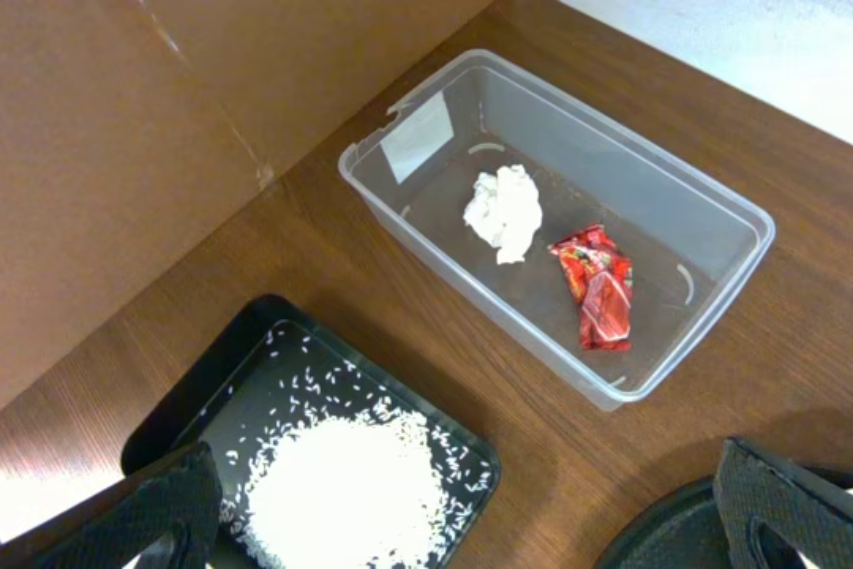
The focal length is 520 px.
which direction does the red wrapper @ (594,263) have to move sideways to be centered in the pic?

Left

Direction in the image for moving the red wrapper @ (594,263) to the white sticker @ (424,133)? Answer up or down.

Up

Toward which side of the frame must the red wrapper @ (594,263) be moved to get to the white sticker @ (424,133)? Say left or right.

Left

Based on the photo, is the white tissue @ (504,207) narrow enough to grip with fingers that open to 14cm? (yes/no)

Yes

